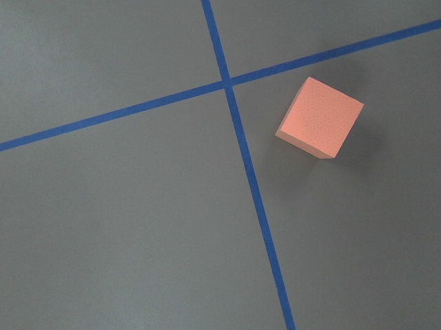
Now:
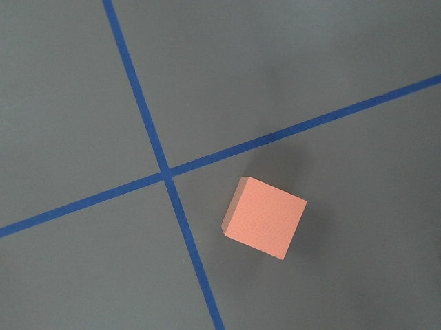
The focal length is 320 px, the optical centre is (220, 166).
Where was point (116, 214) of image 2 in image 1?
[180, 116]
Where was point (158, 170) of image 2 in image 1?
[220, 79]
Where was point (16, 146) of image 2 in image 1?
[97, 48]
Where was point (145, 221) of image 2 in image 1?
[204, 125]
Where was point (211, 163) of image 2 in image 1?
[271, 75]
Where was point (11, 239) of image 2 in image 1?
[88, 131]
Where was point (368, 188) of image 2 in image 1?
[427, 111]
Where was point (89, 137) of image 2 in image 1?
[160, 44]
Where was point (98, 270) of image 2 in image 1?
[161, 165]
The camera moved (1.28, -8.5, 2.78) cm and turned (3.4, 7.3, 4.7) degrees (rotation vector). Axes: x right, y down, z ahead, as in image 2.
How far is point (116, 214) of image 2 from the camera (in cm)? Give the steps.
In image 1: (180, 116)
Lens distortion: small
Without the rotation = (180, 116) rotated by (-3.4, -7.3, -4.7) degrees = (135, 139)
Disparity in y = 139 - 214 = -75 px
Pixels from centre = 139 - 166 = -27 px
Depth = (focal length * move down - pixels from centre * move ahead) / disparity = (320 * (-8.5) - (-27) * 2.78) / (-75) = (-2720 - (-75.06)) / (-75) = -2644.94 / (-75) = 35.3 cm
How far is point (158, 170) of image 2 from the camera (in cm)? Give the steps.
In image 1: (220, 79)
Lens distortion: small
Without the rotation = (220, 79) rotated by (-3.4, -7.3, -4.7) degrees = (173, 100)
Disparity in y = 100 - 170 = -70 px
Pixels from centre = 100 - 166 = -66 px
Depth = (focal length * move down - pixels from centre * move ahead) / disparity = (320 * (-8.5) - (-66) * 2.78) / (-70) = (-2720 - (-183.48)) / (-70) = -2536.52 / (-70) = 36.2 cm
